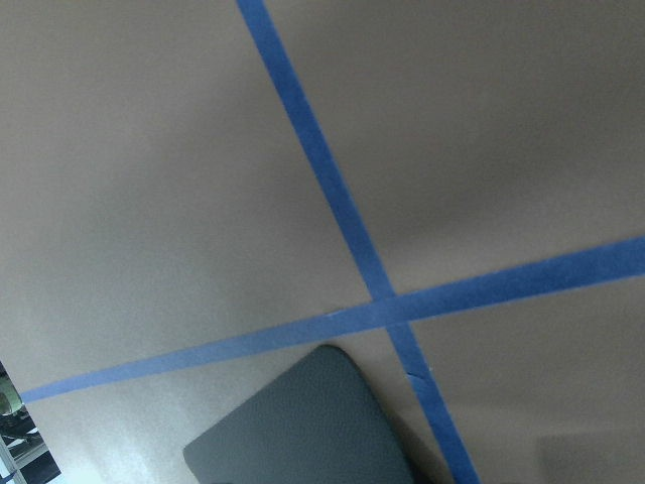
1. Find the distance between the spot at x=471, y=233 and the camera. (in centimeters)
14.6 cm
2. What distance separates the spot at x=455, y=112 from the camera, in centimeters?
13.6 cm
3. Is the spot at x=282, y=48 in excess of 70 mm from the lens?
yes
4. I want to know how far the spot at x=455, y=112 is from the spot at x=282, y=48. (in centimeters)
6.5 cm
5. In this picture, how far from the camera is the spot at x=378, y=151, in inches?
6.1 in
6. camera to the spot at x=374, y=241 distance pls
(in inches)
6.5 in
